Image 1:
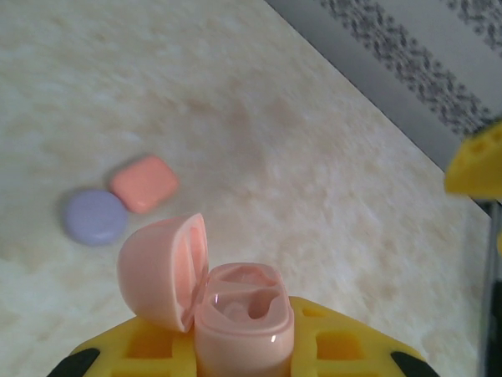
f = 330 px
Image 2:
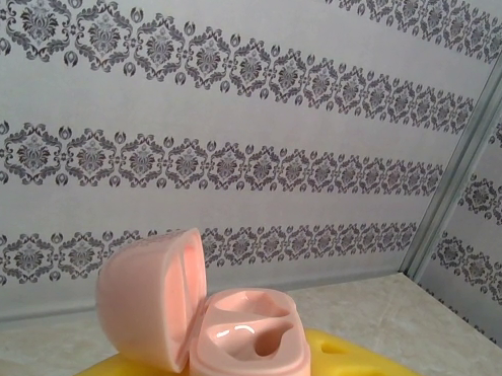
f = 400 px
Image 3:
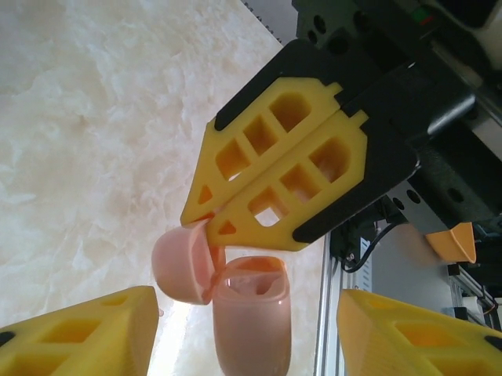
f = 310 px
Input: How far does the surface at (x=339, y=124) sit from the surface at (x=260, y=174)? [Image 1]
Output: 21.1 cm
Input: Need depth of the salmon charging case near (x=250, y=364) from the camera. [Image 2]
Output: 6.2 cm
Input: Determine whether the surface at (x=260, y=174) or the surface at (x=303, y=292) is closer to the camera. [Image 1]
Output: the surface at (x=303, y=292)
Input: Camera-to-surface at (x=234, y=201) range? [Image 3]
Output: 9.7 cm
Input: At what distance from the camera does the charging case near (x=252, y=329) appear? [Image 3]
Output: 7.7 cm
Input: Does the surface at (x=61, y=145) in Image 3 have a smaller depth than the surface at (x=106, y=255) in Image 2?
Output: yes
